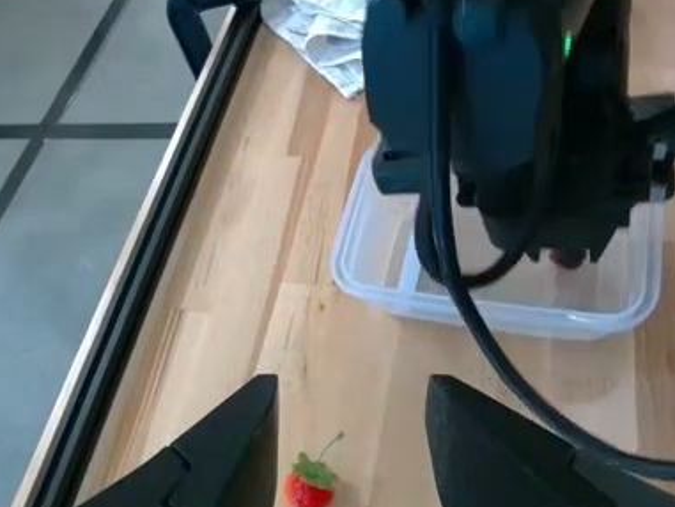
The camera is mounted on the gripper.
How far is the small strawberry laterally from where the fingertips are? [centimeters] Digits only. Use signs: + is right.
-1.0
Distance the end effector must still advance to draw level with the small strawberry? [centimeters] Digits only.
17.3
